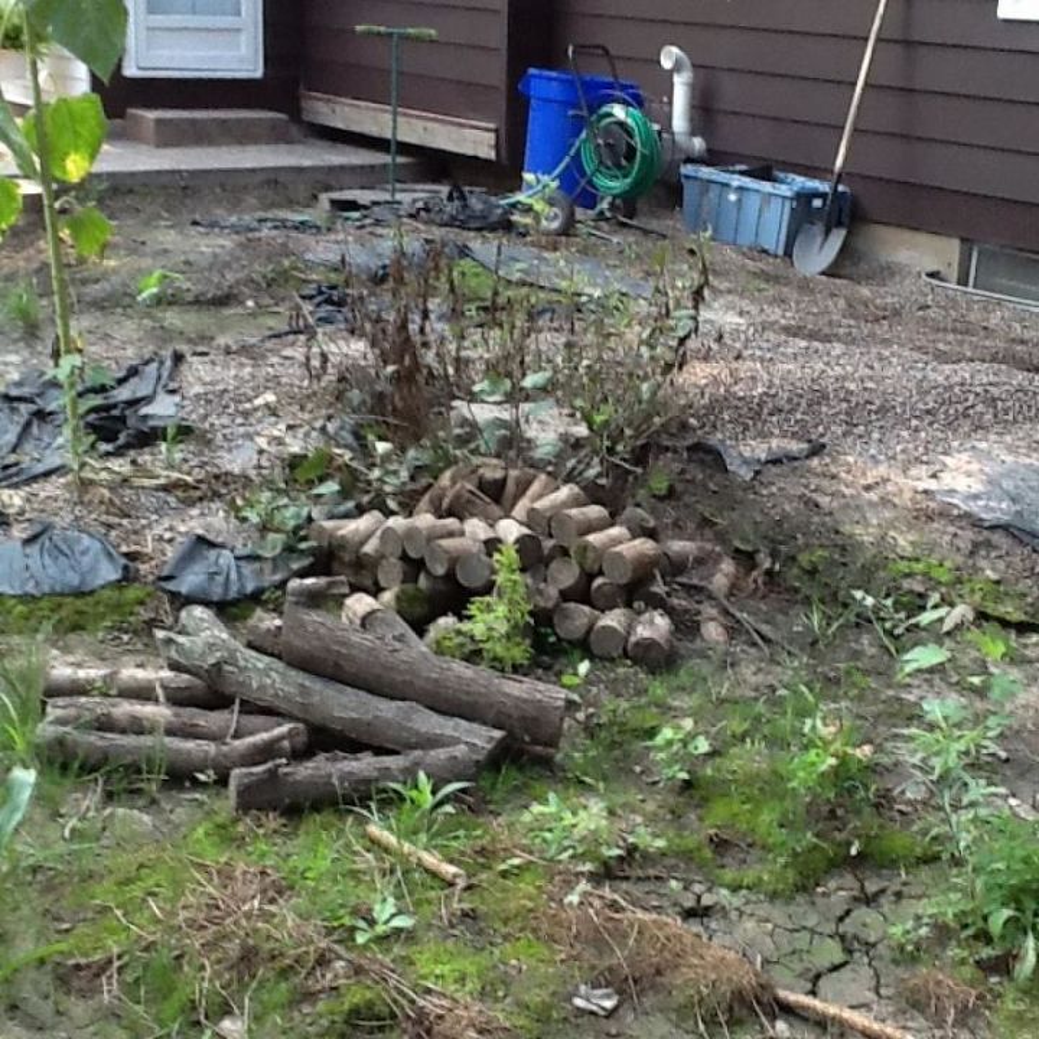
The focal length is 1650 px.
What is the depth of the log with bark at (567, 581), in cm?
373.8
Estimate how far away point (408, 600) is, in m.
3.70
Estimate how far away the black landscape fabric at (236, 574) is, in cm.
393.6
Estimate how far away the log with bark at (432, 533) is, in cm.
374.2
